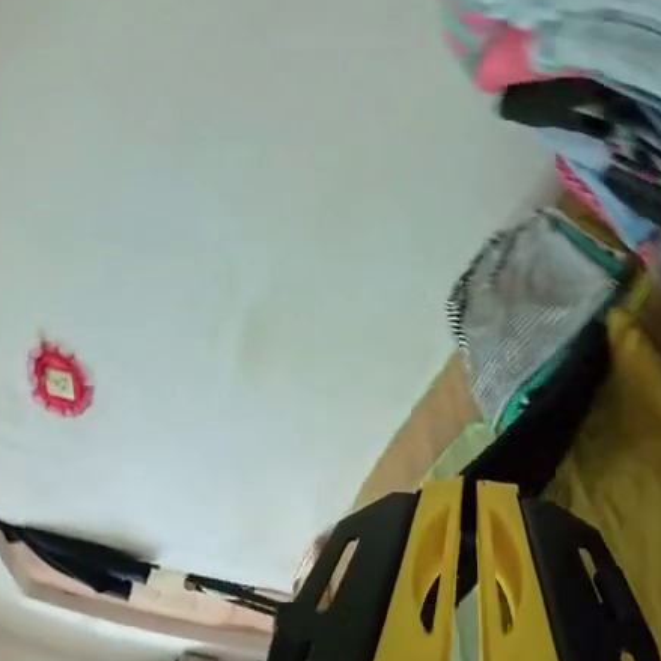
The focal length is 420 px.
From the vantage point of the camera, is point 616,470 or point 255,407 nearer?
point 616,470

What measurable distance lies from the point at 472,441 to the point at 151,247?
3.038 ft

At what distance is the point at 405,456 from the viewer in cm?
126.3

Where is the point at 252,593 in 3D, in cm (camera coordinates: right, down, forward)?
(-51.6, 137.3, 207.5)

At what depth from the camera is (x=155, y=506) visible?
171.8 cm

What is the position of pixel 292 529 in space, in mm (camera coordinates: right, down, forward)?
(-193, 814, 1702)

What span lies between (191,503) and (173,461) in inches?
10.03

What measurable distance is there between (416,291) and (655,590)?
92.8cm

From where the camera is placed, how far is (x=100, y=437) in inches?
59.79

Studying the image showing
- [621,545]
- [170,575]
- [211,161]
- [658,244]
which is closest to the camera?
[621,545]

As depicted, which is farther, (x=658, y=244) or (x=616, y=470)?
(x=658, y=244)

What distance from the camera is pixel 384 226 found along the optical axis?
102.5 cm

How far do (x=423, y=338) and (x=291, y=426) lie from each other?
1.720ft

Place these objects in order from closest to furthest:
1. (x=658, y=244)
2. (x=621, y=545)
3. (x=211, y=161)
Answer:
1. (x=621, y=545)
2. (x=658, y=244)
3. (x=211, y=161)

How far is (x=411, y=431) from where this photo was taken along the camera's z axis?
128.9 cm

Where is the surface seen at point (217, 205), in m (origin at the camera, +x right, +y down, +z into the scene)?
(-0.271, -0.300, 1.034)

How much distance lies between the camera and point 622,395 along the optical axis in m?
0.346

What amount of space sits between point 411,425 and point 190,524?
113.3 centimetres

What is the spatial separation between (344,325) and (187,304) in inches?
16.80

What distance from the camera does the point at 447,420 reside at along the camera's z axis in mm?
1087

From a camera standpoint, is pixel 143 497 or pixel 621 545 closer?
pixel 621 545

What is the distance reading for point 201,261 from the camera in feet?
3.658

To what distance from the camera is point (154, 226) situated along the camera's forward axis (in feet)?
3.519
